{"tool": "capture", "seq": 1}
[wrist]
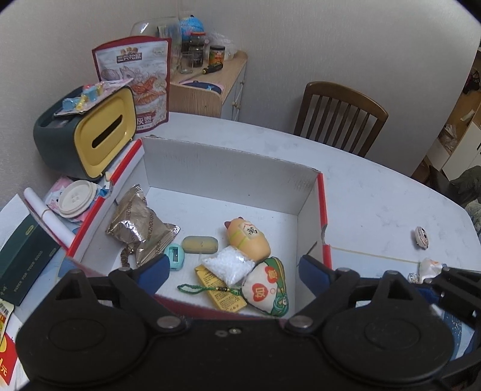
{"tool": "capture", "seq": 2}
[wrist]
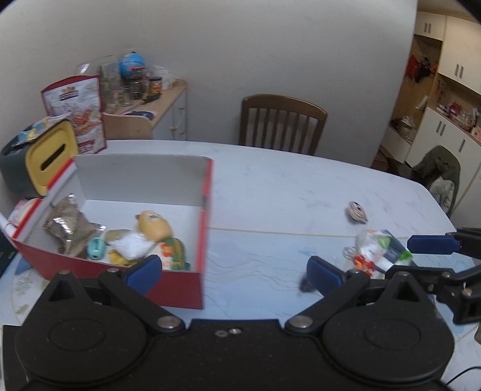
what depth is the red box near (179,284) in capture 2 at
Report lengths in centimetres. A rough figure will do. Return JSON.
{"result_cm": 23}

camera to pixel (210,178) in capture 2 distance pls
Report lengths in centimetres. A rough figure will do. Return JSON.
{"result_cm": 33}

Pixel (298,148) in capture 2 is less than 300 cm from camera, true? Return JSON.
{"result": true}

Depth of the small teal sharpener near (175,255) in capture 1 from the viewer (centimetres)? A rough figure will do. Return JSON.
{"result_cm": 31}

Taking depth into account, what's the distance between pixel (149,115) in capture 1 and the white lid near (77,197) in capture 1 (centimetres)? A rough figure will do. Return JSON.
{"result_cm": 26}

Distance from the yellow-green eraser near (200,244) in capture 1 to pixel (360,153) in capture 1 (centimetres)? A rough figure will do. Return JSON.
{"result_cm": 112}

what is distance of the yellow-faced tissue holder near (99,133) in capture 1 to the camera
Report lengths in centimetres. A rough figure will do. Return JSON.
{"result_cm": 34}

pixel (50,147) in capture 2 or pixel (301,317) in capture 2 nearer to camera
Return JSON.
{"result": "pixel (301,317) in capture 2"}

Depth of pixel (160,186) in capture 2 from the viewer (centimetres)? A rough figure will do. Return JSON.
{"result_cm": 40}

